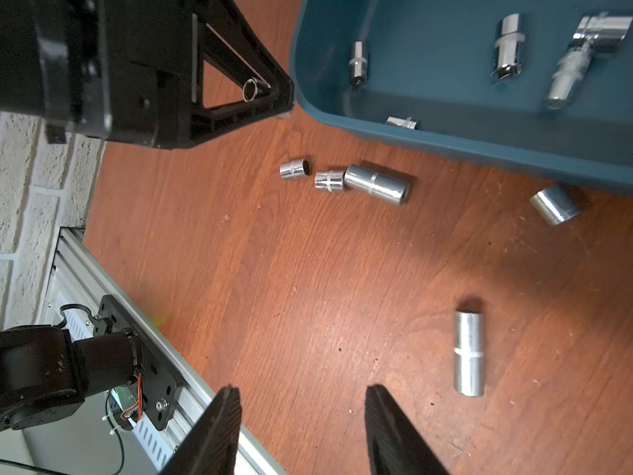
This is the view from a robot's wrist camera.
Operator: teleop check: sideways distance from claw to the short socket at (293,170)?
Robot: left by 0.014 metres
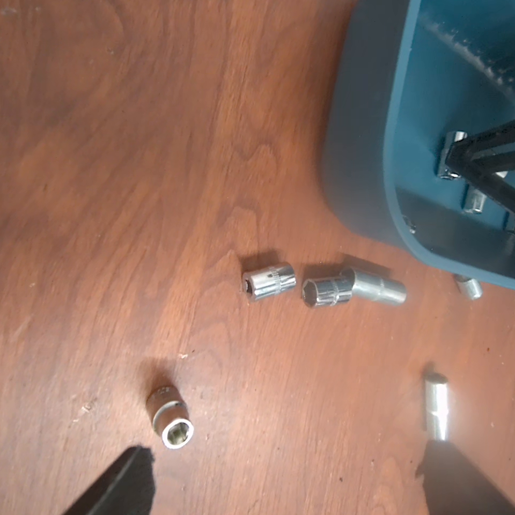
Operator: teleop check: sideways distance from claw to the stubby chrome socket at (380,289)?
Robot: right by 0.055 metres
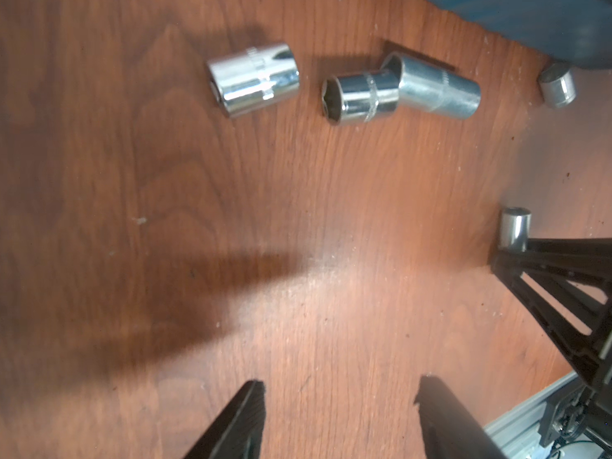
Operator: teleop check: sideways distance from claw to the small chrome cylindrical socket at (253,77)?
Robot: left by 0.028 metres
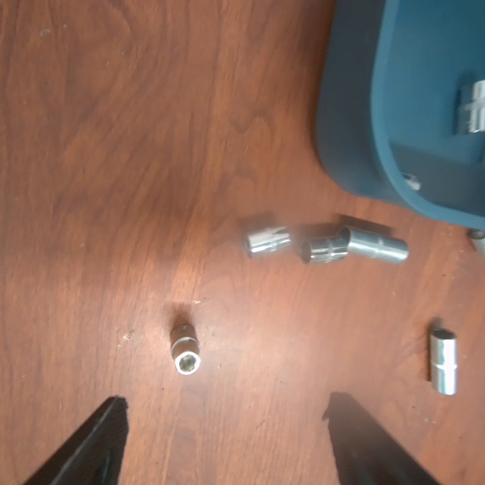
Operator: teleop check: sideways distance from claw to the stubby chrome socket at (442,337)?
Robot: right by 0.167 metres
